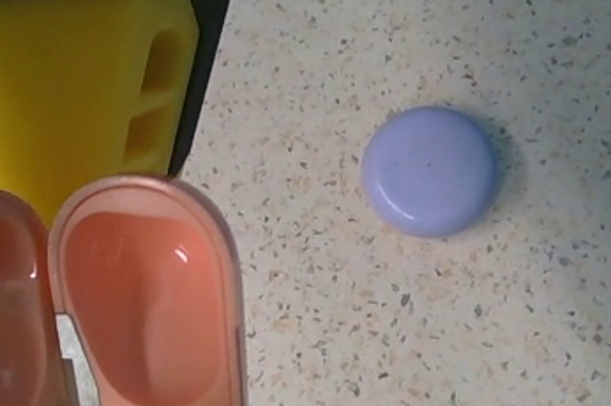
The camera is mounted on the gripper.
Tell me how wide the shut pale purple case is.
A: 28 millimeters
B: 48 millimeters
B
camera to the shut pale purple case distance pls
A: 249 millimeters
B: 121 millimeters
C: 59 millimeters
A
